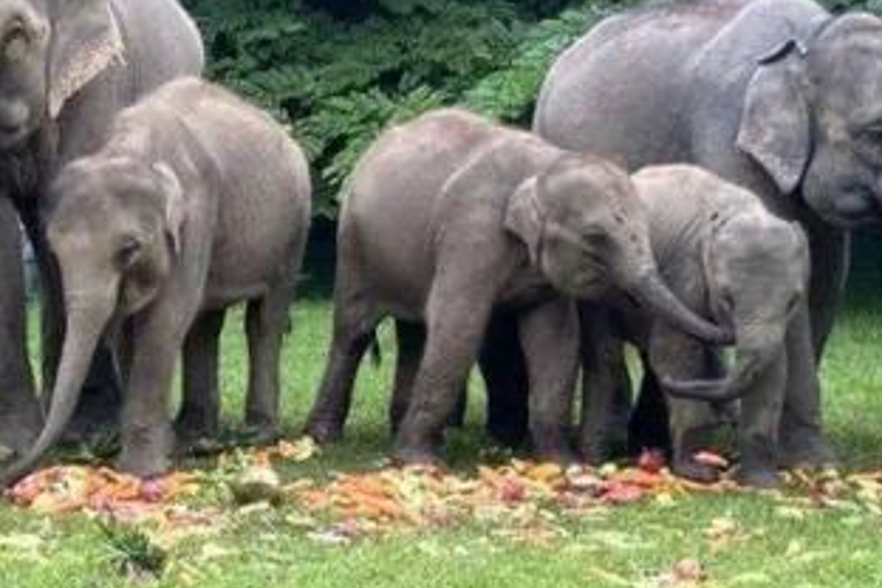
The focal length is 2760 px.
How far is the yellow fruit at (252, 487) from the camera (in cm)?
864.1
